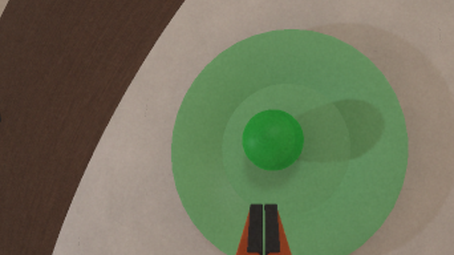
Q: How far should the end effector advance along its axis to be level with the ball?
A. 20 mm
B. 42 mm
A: B. 42 mm
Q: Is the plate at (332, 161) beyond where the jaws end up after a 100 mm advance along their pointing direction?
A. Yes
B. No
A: B. No
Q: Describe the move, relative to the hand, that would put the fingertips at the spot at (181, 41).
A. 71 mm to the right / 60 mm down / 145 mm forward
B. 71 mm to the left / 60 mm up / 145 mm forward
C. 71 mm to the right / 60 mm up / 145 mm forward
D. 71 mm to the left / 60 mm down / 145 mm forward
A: B. 71 mm to the left / 60 mm up / 145 mm forward
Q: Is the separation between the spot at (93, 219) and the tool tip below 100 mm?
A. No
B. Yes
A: A. No
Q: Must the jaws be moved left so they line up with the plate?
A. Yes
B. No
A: B. No
